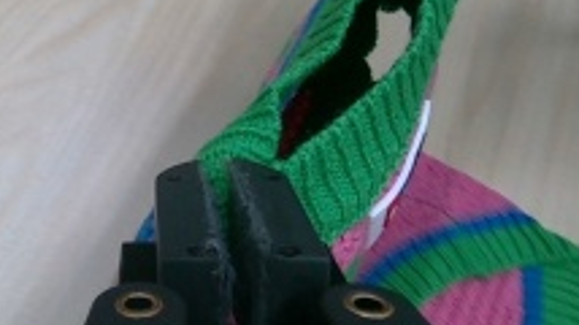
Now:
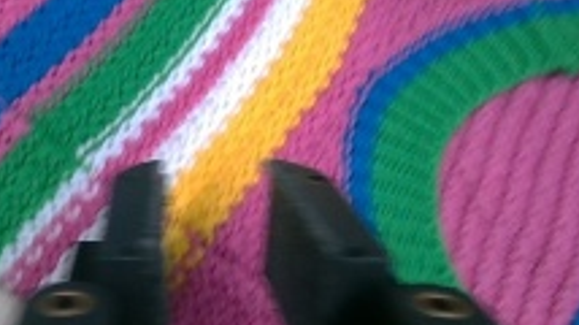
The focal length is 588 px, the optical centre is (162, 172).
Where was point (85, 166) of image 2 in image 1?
out of view
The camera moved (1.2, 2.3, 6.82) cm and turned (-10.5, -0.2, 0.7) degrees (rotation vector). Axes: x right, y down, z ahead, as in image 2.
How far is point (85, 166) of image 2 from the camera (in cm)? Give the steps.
Match in image 1: out of view, so can't triangulate
Depth ≈ 13.1 cm
